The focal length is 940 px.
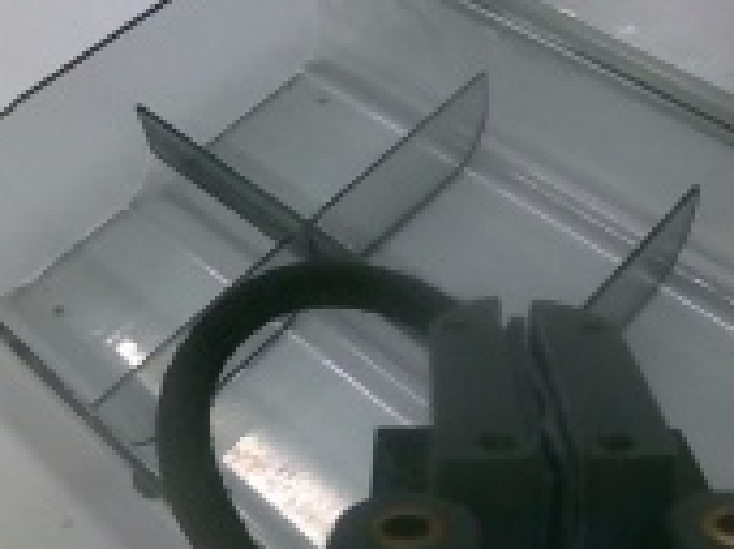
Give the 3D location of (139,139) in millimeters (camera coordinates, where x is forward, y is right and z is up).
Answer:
(235, -55, 33)

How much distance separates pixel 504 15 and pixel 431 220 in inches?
1.97

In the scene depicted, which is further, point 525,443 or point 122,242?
point 122,242

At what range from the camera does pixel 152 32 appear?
0.726 feet

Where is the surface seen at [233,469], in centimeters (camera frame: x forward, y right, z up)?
(19.5, -2.7, -4.1)

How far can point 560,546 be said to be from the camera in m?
0.077

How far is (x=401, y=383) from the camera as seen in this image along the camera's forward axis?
20.0 cm

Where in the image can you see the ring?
(242, 422)

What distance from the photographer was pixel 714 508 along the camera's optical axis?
7.0cm

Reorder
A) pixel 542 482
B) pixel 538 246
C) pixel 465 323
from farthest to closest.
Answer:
pixel 538 246 → pixel 465 323 → pixel 542 482

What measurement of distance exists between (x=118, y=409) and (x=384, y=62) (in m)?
0.112

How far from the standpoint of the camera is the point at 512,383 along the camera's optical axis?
8.8cm

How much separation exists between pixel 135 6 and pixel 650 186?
17.2 centimetres

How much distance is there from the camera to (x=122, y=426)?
20.3cm

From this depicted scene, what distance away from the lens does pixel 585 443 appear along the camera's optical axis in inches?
3.00

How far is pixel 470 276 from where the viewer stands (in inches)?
8.48

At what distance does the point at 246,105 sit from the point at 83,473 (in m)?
0.108

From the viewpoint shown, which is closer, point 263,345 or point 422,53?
point 263,345
